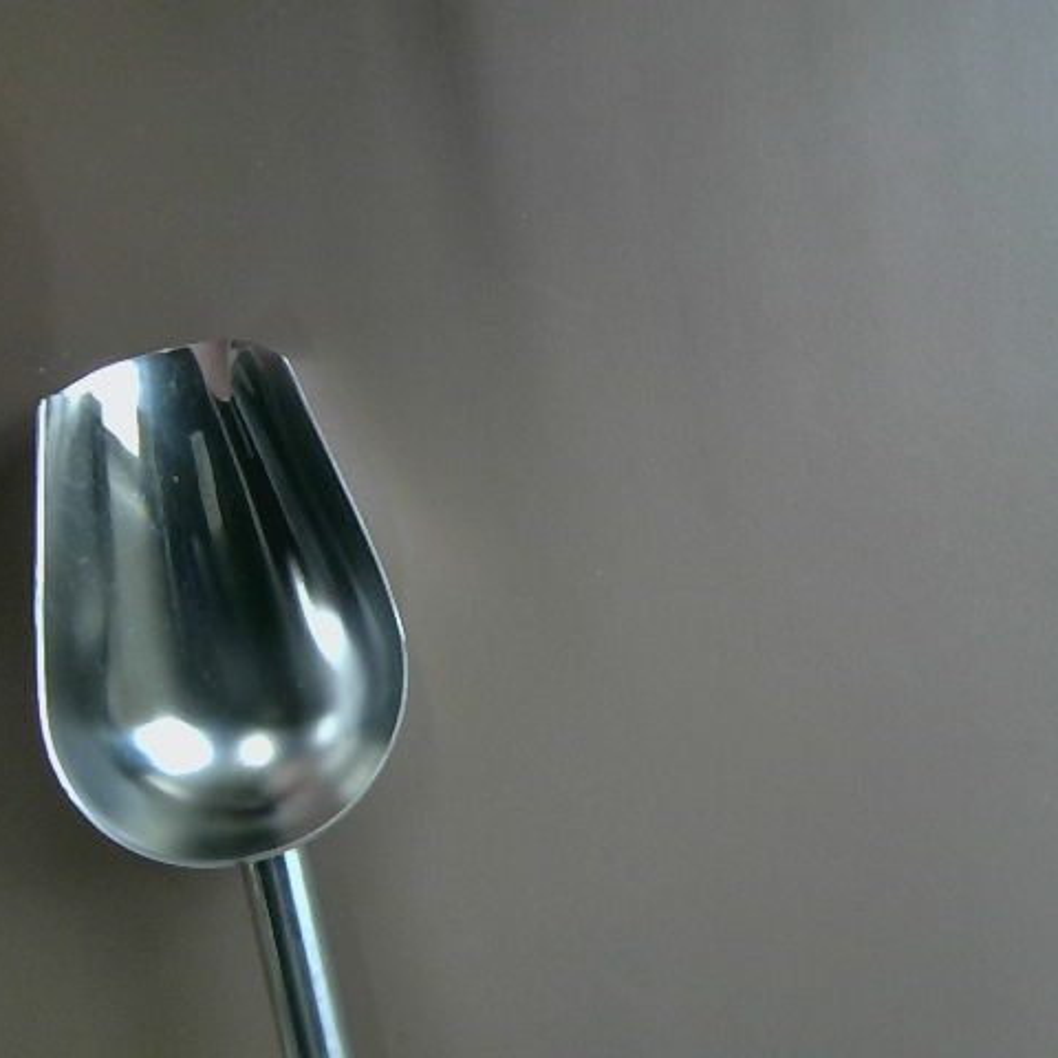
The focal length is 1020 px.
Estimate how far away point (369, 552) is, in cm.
29.5
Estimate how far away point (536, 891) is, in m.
0.330
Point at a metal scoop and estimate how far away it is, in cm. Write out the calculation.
Pixel: (221, 651)
Edge pixels: (40, 699), (402, 699)
Apparent size = 402 - 40 = 362 px
Actual size ≈ 9.6 cm
Depth = focal length × actual size / apparent size = 1020 × 9.6 / 362 = 27.0 cm
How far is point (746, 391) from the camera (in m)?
0.328
